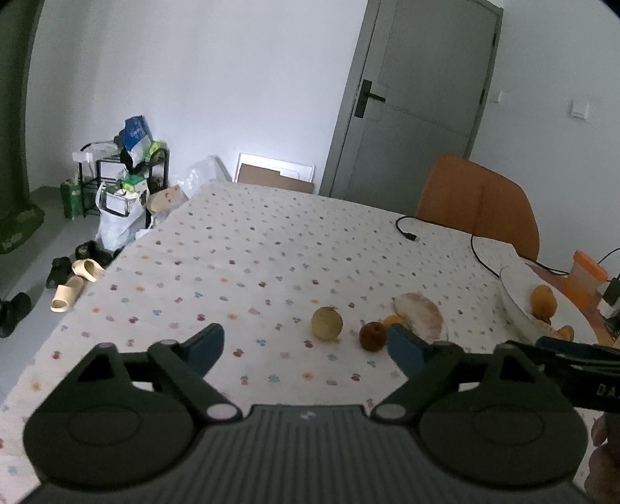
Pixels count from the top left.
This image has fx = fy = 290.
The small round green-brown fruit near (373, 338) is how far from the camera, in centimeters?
I'd say 22.2 centimeters.
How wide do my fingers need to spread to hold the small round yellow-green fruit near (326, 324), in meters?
Around 0.025 meters across.
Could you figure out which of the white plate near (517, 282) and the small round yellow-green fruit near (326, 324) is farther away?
The white plate is deeper.
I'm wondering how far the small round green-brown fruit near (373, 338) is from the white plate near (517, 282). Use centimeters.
Close to 30.8 centimeters.
